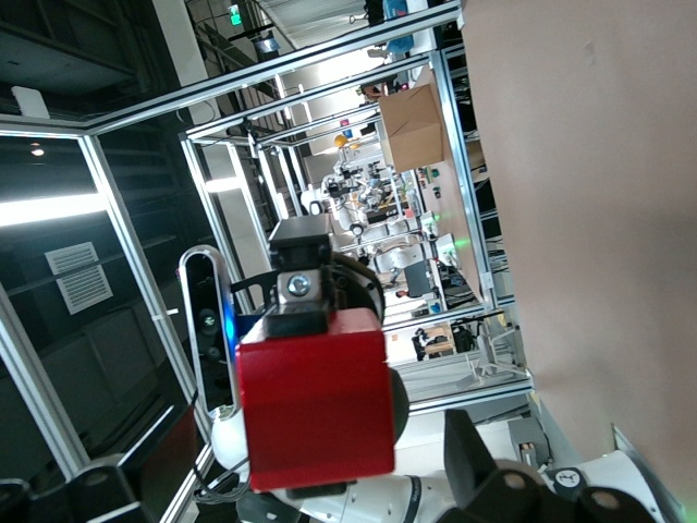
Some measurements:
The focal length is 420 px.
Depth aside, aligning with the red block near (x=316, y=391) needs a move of 0.2 cm left and 1.6 cm up.
